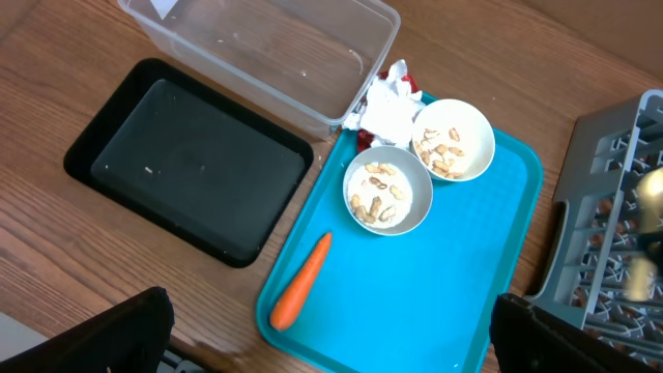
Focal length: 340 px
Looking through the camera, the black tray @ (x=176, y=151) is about forty-six centimetres away.
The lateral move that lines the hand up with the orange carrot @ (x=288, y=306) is five centimetres left.
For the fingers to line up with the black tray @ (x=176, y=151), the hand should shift twenty-two centimetres left.
